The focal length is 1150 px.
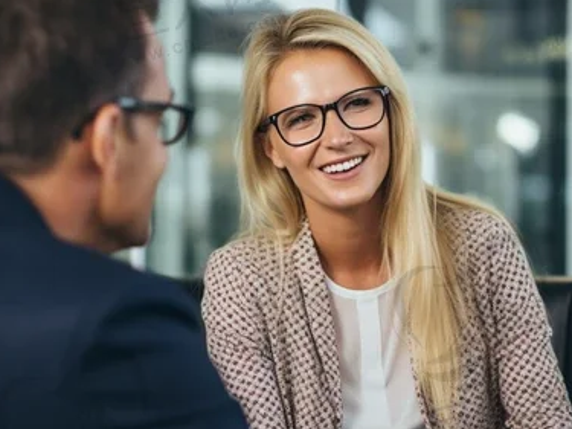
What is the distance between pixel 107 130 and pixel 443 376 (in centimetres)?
102

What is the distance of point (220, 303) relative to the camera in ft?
6.27

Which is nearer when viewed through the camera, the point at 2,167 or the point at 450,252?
the point at 2,167

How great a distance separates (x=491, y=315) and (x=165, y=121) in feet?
3.21

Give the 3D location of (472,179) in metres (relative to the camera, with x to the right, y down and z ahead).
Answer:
(0.84, -0.16, 5.20)

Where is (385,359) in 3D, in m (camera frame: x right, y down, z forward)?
(0.16, 0.24, 1.90)

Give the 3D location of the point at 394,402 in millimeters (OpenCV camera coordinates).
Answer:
(177, 306, 1871)

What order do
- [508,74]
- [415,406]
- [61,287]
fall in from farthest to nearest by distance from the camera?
[508,74]
[415,406]
[61,287]

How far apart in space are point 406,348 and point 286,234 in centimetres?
30

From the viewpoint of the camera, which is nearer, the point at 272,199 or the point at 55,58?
the point at 55,58

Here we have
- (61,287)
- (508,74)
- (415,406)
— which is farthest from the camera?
(508,74)

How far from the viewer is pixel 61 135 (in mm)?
943

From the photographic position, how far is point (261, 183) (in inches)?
81.0

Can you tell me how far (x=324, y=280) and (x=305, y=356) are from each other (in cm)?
14

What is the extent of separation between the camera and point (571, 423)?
5.84 feet

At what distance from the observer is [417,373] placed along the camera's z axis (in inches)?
72.6

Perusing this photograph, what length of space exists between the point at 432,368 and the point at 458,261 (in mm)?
190

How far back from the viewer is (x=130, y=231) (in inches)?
40.0

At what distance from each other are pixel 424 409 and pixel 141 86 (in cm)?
101

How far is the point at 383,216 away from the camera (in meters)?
1.98

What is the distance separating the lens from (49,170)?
37.6 inches

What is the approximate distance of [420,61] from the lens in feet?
17.3

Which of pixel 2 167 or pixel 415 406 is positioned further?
pixel 415 406
